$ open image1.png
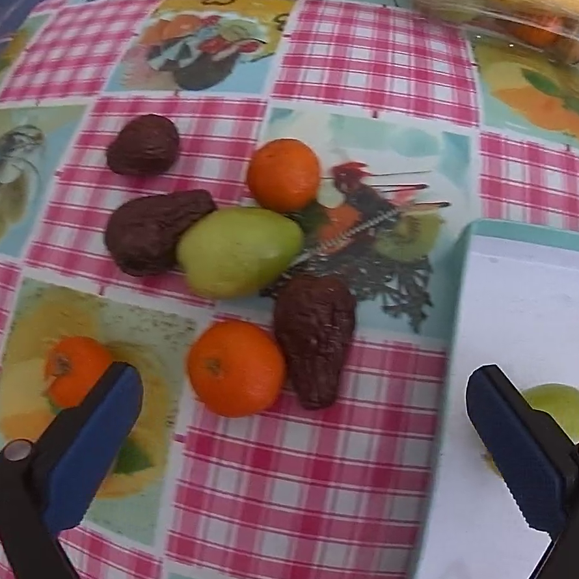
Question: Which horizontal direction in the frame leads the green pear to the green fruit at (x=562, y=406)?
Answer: right

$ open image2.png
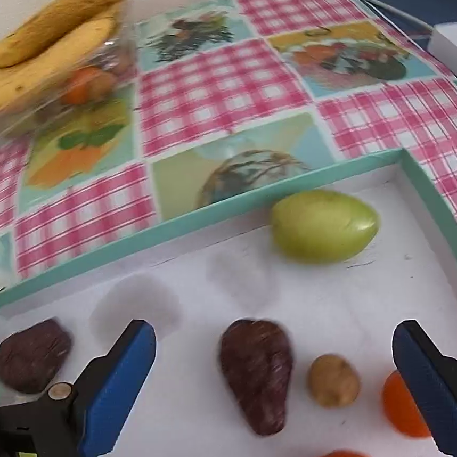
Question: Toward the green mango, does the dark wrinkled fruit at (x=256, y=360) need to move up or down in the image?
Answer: up

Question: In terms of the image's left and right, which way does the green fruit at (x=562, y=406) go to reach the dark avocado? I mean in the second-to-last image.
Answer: left

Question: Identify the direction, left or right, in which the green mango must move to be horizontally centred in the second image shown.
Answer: left

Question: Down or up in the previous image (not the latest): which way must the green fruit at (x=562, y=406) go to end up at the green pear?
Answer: up

